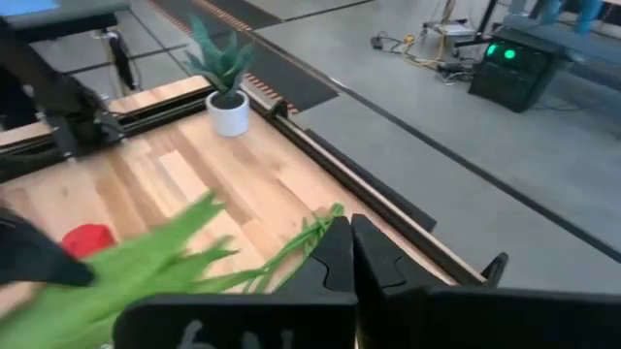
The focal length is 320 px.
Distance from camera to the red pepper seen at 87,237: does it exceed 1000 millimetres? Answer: no
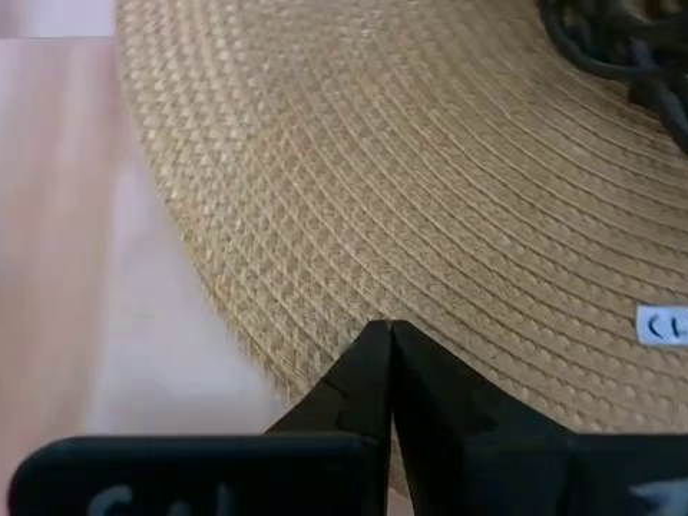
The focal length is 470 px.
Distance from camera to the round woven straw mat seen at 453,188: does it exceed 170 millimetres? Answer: no
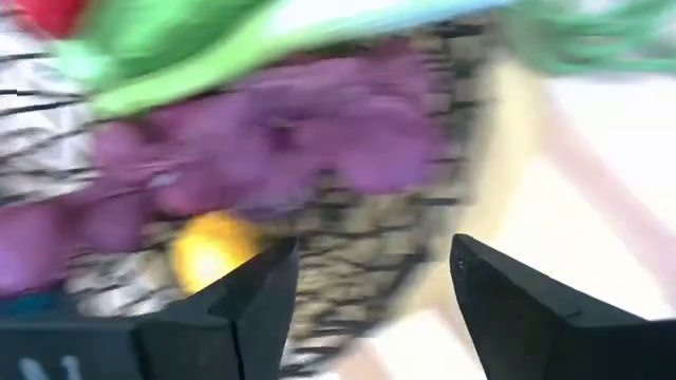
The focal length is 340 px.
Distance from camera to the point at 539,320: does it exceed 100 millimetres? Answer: no
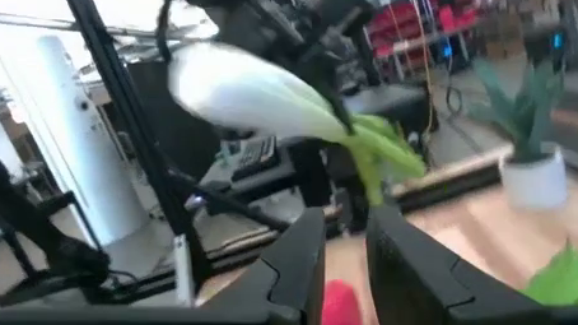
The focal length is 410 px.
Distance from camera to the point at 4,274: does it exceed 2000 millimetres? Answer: yes
